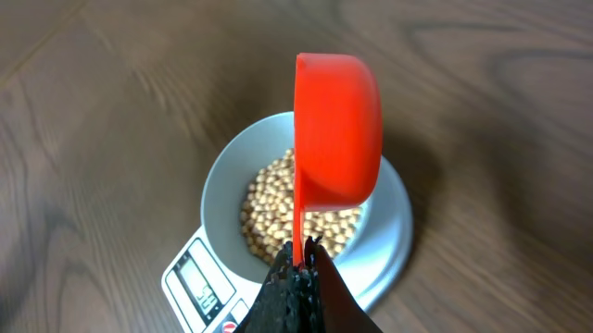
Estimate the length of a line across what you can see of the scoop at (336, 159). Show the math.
Real size: about 2.8 cm
Edges: (294, 159), (378, 160)
Apparent size = sqrt((378 - 294)^2 + (160 - 159)^2) = 84 px
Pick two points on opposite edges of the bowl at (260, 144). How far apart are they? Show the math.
Real size: about 10.6 cm
Edges: (227, 268), (257, 121)
Apparent size = sqrt((257 - 227)^2 + (268 - 121)^2) = 150 px
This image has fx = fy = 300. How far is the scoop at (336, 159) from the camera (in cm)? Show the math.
Distance = focal length * real size / apparent size = 300 * 2.8 / 84 = 10.0 cm
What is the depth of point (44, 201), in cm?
43.4
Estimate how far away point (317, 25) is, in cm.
37.4
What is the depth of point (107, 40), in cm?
57.1
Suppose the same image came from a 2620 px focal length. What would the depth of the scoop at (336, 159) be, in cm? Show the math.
Distance = focal length * real size / apparent size = 2620 * 2.8 / 84 = 87.3 cm
